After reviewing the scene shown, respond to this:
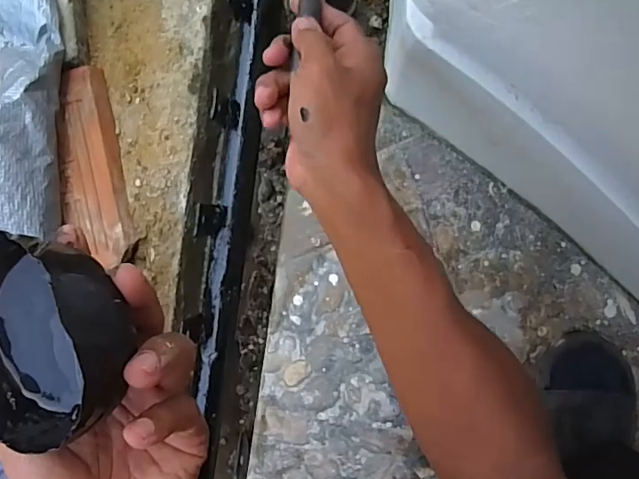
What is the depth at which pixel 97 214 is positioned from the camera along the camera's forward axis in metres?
0.619

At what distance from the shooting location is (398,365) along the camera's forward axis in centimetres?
34.2

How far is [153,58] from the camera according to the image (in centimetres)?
64.8

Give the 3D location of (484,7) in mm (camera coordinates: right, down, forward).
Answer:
(92, -124, 265)

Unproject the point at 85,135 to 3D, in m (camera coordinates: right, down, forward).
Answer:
(-0.283, -0.134, 0.624)

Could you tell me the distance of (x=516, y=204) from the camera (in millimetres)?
564

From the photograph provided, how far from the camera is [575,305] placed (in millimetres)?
545

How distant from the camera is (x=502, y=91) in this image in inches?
14.46

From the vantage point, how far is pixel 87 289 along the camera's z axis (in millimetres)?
194

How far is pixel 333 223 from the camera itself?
0.324 meters

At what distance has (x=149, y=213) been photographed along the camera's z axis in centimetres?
64.4
